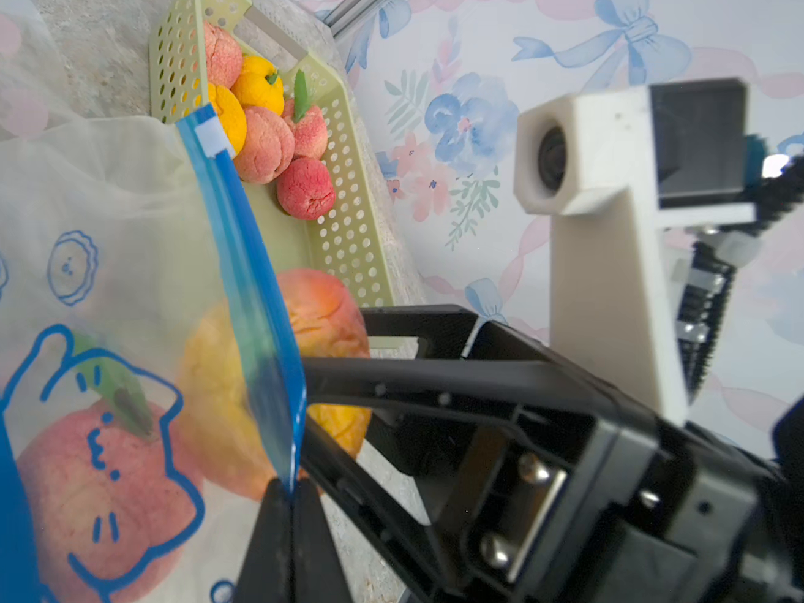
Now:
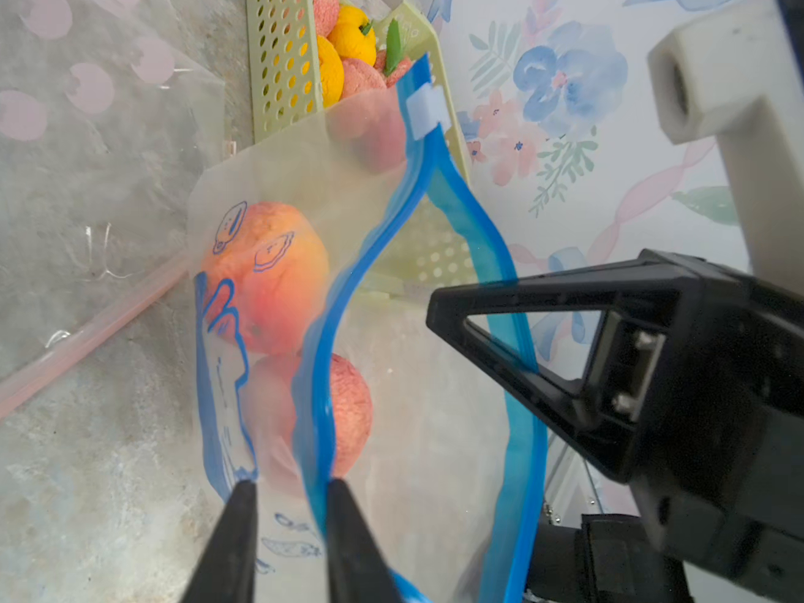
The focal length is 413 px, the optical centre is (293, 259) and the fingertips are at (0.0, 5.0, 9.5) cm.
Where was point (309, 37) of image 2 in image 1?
[201, 89]
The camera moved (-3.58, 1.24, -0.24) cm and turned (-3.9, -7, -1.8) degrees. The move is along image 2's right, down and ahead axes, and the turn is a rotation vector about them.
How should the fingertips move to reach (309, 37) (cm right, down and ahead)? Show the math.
Match in image 1: (201, 89)
Lens distortion: small
With the camera's turn undone = (201, 89) rotated by (3.9, 7, 1.8) degrees = (257, 57)
Disparity in x = 257 - 309 = -52 px
Pixels from centre = 257 - 293 = -36 px
Depth = (focal length * move right - pixels from centre * move ahead) / disparity = (413 * (-3.58) - (-36) * (-0.24)) / (-52) = (-1478.54 - 8.64) / (-52) = -1487.18 / (-52) = 28.6 cm
Right of the camera ~ 1.1 cm
Down from the camera ~ -14.4 cm
Offset = (right, down, depth) - fingertips = (1.1, -14.4, 28.6) - (0.0, 5.0, 9.5) = (1.1, -19.4, 19.1) cm
Between the fingers? no
